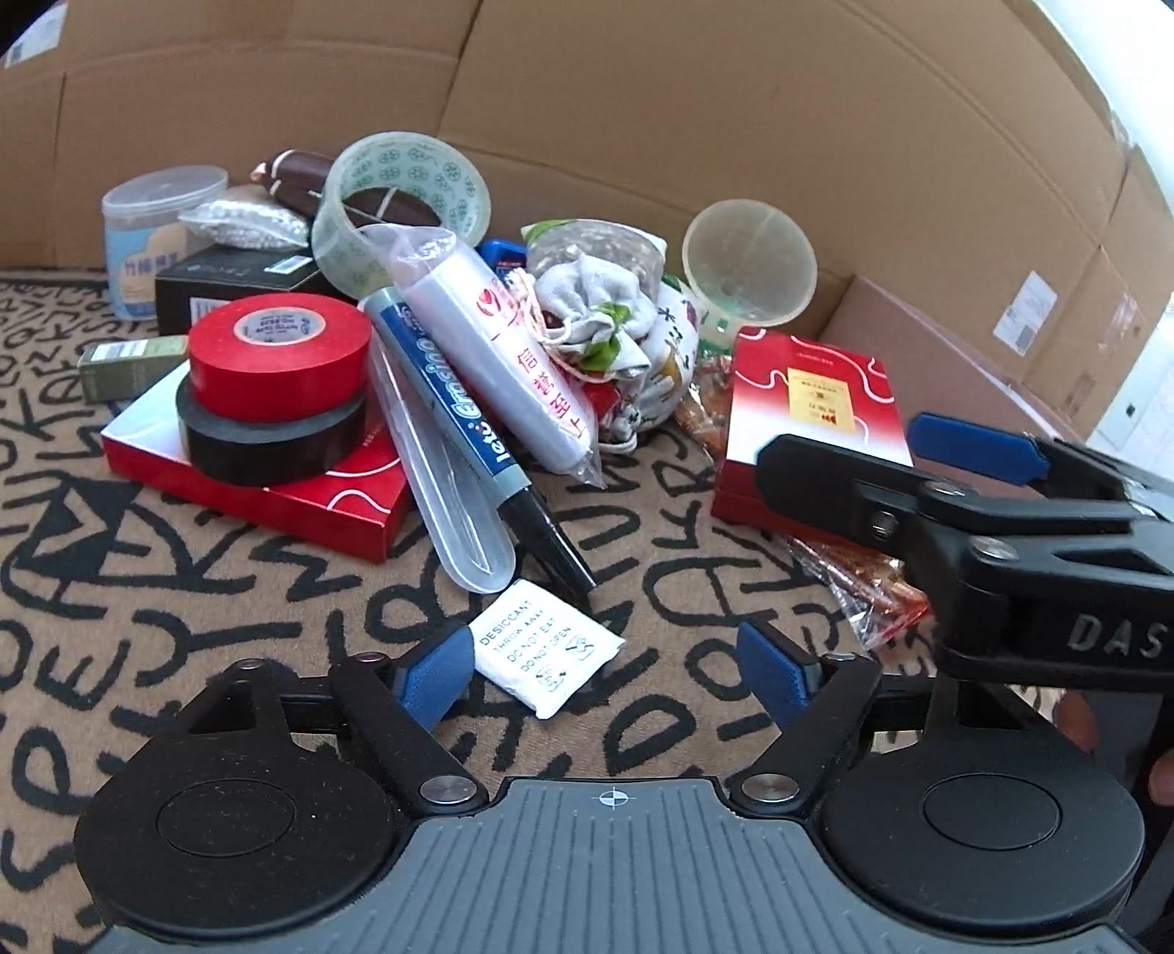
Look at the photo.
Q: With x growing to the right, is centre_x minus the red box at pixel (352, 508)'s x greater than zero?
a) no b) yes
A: b
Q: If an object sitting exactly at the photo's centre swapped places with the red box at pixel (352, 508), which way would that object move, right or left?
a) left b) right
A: a
